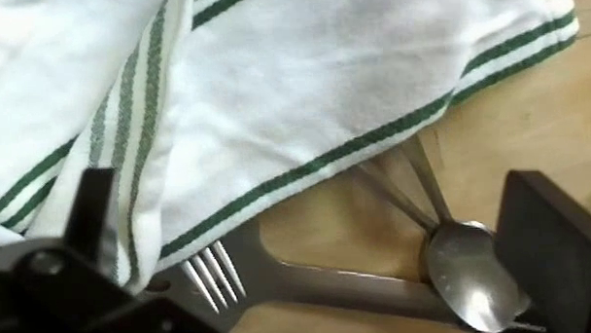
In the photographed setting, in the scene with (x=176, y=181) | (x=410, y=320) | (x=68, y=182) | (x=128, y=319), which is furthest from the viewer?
(x=410, y=320)

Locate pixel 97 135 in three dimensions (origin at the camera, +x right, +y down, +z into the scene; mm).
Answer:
(-93, -14, 326)

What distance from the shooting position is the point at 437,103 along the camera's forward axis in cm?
35.4

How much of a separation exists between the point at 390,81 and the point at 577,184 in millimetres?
129

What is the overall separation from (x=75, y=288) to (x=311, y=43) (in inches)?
9.90

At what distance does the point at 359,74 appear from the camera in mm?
350

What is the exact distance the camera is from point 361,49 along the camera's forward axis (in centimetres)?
34.6

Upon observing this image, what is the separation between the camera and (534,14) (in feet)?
1.15

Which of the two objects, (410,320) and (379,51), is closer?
(379,51)

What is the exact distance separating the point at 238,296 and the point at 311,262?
0.04 meters

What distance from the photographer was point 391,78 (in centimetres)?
35.0

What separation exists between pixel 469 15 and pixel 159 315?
0.28 m

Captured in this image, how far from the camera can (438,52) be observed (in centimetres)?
34.6

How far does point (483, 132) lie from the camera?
38.9 centimetres

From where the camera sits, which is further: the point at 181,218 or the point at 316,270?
the point at 316,270

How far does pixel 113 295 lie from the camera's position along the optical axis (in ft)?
0.34

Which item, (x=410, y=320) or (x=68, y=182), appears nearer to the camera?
(x=68, y=182)

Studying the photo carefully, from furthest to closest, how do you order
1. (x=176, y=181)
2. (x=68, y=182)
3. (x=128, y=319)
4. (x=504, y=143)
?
(x=504, y=143) → (x=176, y=181) → (x=68, y=182) → (x=128, y=319)

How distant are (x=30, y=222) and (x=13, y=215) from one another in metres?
0.01

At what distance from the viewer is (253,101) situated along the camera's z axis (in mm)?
348

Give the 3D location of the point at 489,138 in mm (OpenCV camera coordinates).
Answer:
(98, -15, 391)

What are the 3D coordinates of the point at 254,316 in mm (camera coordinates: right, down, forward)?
(-25, 87, 421)

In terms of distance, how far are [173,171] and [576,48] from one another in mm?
206
